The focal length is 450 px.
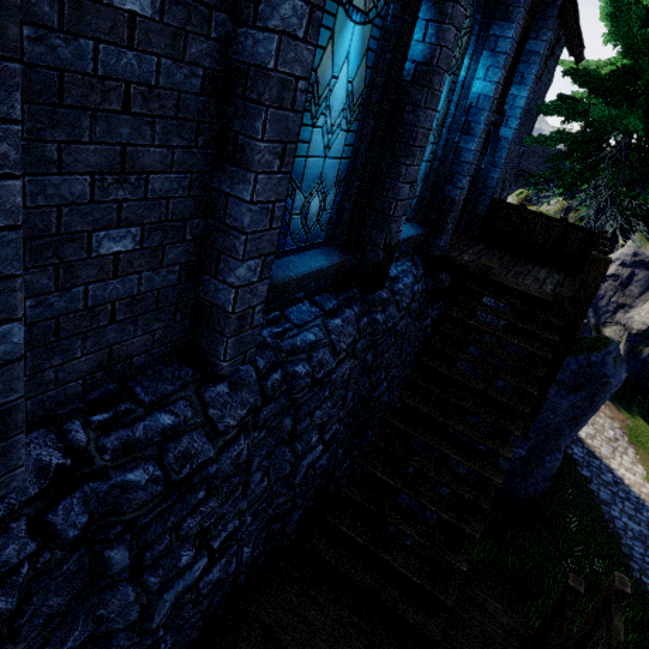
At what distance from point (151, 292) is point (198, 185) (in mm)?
913

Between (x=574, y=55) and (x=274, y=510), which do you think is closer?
(x=274, y=510)

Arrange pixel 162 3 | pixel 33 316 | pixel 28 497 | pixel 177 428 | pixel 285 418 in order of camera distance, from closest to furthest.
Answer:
pixel 162 3 < pixel 33 316 < pixel 28 497 < pixel 177 428 < pixel 285 418

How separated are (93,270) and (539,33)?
10.7 meters

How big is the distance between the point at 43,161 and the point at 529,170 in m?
42.5

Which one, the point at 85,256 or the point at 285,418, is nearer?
the point at 85,256

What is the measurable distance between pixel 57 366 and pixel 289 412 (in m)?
2.62

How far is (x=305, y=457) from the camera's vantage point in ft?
19.7

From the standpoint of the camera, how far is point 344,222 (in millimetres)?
5786

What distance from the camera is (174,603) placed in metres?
4.49

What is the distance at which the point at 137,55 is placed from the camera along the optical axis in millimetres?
2653

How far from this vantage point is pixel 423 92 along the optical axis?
528 centimetres

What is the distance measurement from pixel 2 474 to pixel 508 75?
10.8 metres

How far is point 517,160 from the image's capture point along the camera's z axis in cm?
1401

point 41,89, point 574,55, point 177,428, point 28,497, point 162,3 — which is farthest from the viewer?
point 574,55

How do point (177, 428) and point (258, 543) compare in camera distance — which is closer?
point (177, 428)

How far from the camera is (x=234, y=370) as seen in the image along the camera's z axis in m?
4.51

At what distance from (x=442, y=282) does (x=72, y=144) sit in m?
9.32

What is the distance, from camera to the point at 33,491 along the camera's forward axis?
10.4 feet

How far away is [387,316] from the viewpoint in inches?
279

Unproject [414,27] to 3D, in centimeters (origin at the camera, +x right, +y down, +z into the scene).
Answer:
(110, -363, 506)

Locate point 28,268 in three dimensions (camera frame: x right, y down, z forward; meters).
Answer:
(-1.71, -0.35, 2.78)

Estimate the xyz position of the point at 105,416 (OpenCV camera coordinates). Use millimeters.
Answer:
(-1583, 649, 3559)
